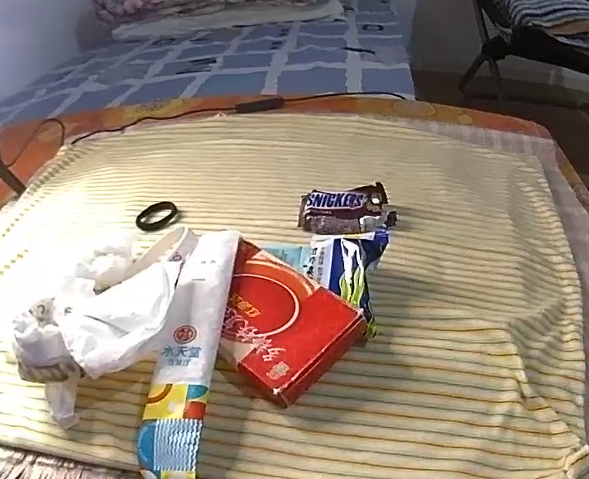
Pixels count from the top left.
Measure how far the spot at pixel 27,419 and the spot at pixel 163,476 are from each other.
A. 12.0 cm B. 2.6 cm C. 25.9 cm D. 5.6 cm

A. 12.0 cm

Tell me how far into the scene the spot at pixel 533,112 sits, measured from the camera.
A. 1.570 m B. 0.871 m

A. 1.570 m

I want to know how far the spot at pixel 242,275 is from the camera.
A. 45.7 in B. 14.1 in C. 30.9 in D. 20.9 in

B. 14.1 in

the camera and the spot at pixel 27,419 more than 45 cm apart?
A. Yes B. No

B. No

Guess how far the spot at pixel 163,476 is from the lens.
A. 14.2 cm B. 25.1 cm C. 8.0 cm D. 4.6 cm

B. 25.1 cm

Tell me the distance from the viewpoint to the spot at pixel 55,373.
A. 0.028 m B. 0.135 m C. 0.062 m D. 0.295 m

D. 0.295 m

